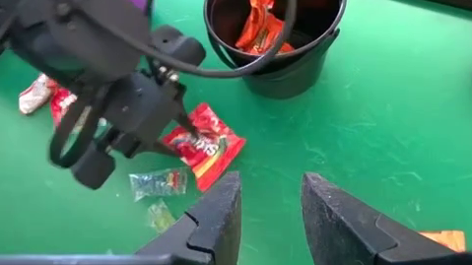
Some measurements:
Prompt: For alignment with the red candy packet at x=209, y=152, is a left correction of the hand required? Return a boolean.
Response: true

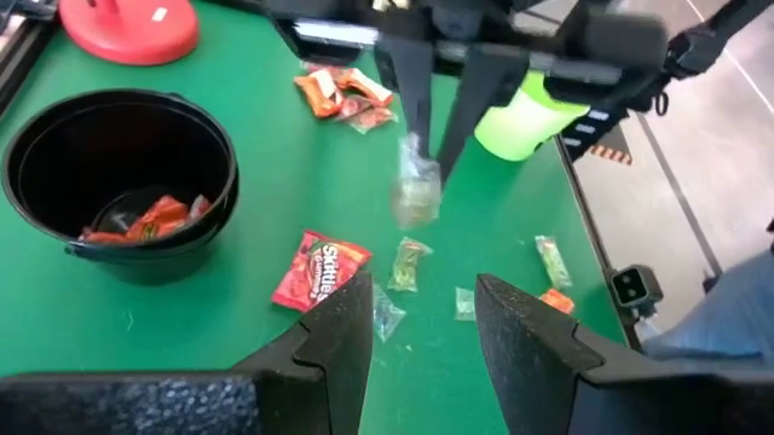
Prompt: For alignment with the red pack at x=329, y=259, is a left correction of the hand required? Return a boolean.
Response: true

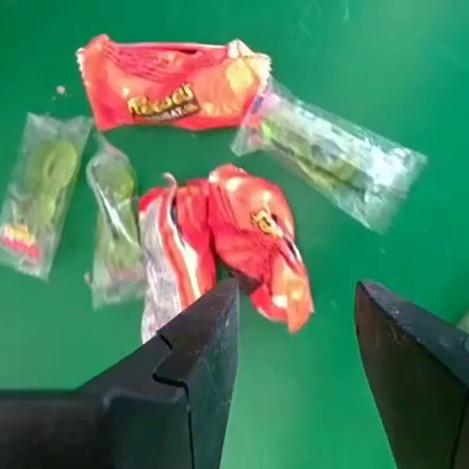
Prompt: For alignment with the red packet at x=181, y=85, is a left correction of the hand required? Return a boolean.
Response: true

